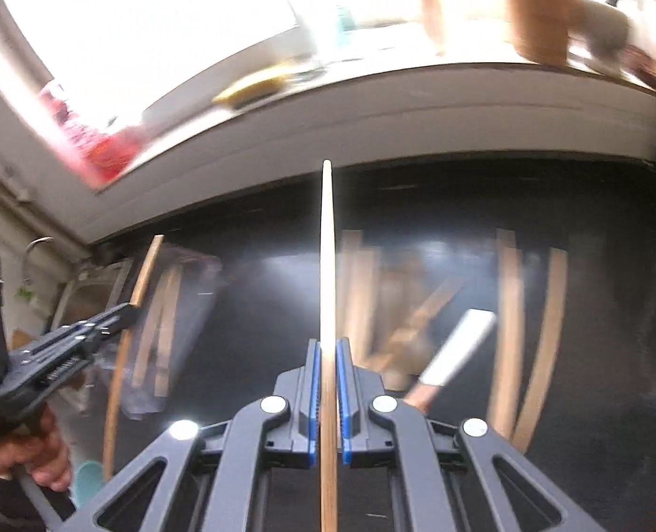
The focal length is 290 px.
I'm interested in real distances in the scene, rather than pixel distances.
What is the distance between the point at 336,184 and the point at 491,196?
22.6cm

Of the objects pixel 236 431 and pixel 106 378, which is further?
pixel 106 378

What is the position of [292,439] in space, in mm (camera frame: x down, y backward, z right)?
(45, -65, -9)

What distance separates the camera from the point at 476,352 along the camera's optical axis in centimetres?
25.6

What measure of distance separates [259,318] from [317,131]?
0.856 feet

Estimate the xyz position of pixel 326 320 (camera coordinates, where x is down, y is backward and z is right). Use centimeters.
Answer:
(2.5, -13.2, -0.1)

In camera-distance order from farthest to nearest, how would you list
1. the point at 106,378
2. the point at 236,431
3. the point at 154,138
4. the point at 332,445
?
the point at 154,138 → the point at 106,378 → the point at 332,445 → the point at 236,431

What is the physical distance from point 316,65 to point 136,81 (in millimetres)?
377

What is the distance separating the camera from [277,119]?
0.347m

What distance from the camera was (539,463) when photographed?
170mm

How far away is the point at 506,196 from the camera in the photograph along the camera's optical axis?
0.332 m

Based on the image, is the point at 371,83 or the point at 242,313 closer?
the point at 371,83

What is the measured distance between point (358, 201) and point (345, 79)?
179 millimetres

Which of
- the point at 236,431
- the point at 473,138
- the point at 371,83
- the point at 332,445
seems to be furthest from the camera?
the point at 473,138

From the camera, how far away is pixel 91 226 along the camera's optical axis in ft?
2.095

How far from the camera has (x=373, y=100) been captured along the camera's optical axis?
308 mm

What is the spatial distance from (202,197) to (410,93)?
0.401 meters

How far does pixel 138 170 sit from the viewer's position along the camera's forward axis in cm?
44.2

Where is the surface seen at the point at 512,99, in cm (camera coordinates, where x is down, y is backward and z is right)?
(-20.5, -25.6, 22.2)

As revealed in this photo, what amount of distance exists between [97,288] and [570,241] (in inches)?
41.99

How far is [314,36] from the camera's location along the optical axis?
28.3cm

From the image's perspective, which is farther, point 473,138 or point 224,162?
point 224,162

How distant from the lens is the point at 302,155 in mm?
399
